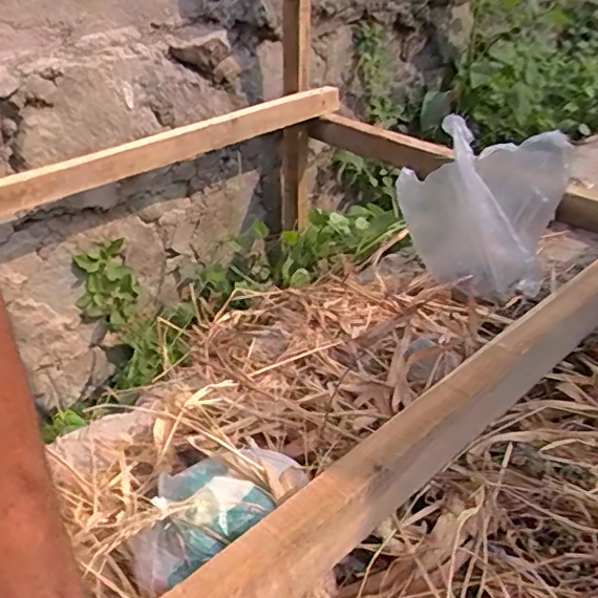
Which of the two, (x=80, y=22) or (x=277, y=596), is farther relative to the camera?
(x=80, y=22)

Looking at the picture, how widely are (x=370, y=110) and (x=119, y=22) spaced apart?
874 millimetres

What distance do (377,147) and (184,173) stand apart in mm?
493

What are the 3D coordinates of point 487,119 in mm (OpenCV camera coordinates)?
(736, -703, 2361)

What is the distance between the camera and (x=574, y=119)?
86.36 inches

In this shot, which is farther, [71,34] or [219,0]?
[219,0]

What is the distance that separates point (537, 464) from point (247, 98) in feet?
4.099

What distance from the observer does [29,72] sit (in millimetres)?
1158

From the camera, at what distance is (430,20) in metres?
2.247

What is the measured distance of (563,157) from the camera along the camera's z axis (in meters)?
0.969

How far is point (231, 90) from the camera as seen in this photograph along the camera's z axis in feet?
4.954

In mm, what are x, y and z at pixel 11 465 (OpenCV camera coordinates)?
(-123, 71, 259)

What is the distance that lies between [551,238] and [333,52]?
36.44 inches

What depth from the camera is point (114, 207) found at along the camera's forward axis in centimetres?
137.5

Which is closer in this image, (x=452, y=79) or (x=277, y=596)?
(x=277, y=596)

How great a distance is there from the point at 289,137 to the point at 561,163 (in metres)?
0.847

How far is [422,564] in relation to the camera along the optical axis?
1.598 ft

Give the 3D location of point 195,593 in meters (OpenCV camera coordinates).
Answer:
(-0.074, 0.210, 0.430)

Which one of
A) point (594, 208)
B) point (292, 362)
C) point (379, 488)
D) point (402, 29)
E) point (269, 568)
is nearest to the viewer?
point (269, 568)

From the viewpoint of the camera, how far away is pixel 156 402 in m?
0.803

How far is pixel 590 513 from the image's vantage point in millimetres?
485

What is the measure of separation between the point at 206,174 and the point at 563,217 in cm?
85.2

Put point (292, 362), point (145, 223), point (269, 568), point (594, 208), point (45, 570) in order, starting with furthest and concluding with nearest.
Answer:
point (145, 223) > point (594, 208) > point (292, 362) > point (269, 568) > point (45, 570)
